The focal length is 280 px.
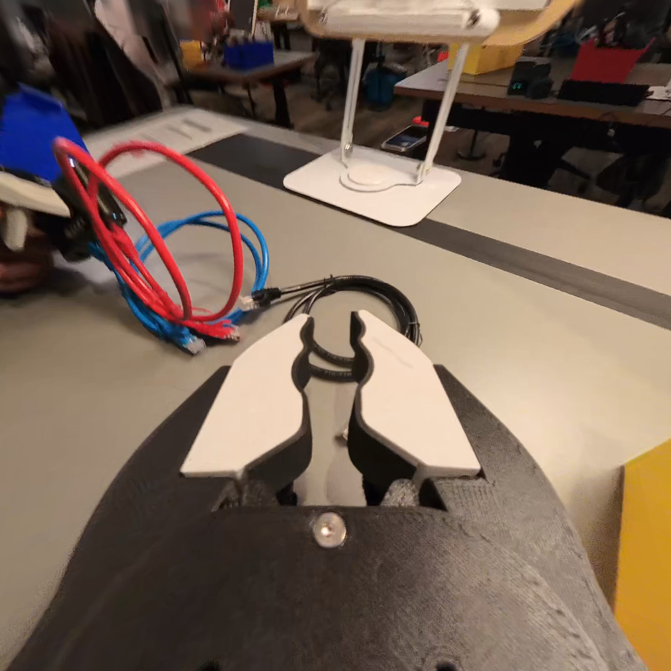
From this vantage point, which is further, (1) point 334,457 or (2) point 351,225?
(2) point 351,225

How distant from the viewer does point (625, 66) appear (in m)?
1.072

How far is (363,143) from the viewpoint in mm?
2724

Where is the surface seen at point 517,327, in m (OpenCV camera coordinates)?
(0.158, -0.007, 0.245)

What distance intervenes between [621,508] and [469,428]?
177 mm

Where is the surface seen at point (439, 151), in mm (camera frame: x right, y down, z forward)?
(899, -1588, 2425)

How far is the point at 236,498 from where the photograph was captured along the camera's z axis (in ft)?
0.208

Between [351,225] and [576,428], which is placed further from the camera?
[351,225]

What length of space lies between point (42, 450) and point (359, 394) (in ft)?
0.836

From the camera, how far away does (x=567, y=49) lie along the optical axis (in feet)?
4.496

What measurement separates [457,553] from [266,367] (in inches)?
2.70

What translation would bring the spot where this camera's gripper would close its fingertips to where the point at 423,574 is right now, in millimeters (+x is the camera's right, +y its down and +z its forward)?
(15, 46, -100)

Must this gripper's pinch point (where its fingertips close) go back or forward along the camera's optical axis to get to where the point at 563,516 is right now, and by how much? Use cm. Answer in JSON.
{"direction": "back", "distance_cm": 8.9}

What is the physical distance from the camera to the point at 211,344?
0.252 metres

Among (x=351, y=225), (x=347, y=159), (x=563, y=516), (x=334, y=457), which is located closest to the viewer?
(x=563, y=516)

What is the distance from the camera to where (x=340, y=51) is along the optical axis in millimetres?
2997

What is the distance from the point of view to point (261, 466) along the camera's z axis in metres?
0.065

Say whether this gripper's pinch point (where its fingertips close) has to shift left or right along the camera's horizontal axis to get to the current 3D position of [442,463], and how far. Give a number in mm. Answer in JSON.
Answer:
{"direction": "right", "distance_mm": 26}

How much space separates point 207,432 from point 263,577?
3.8 cm

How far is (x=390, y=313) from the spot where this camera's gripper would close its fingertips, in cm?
13.0

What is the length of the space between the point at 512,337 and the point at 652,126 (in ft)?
4.640

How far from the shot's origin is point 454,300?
0.880ft

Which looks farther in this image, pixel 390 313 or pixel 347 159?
pixel 347 159

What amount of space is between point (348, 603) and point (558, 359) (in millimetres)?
254

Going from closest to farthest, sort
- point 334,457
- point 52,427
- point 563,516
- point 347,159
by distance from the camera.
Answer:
point 563,516
point 334,457
point 52,427
point 347,159

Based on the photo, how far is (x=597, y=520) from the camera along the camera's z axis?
16.1 cm

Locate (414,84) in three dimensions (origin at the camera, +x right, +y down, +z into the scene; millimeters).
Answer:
(373, -1189, 1333)
